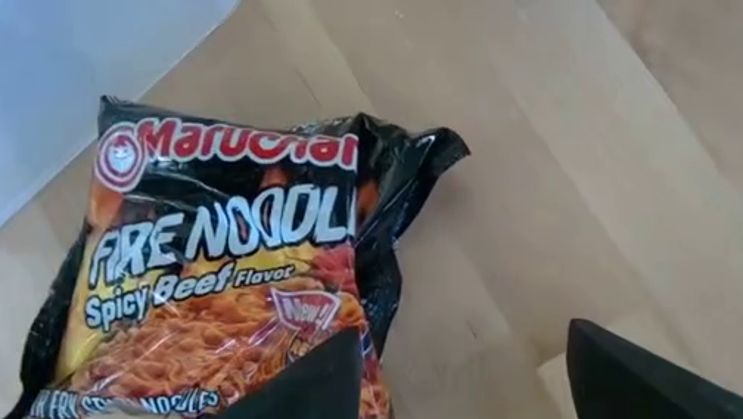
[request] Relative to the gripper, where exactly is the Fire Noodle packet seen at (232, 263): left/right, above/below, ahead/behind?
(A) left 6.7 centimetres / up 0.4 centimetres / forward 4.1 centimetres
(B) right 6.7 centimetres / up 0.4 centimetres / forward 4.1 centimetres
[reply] (A) left 6.7 centimetres / up 0.4 centimetres / forward 4.1 centimetres
